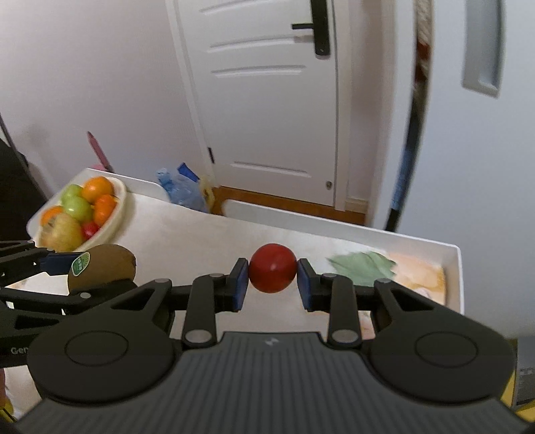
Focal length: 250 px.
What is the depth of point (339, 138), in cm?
109.8
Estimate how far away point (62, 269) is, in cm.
15.2
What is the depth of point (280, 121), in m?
1.169
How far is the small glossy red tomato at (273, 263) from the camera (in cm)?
14.5
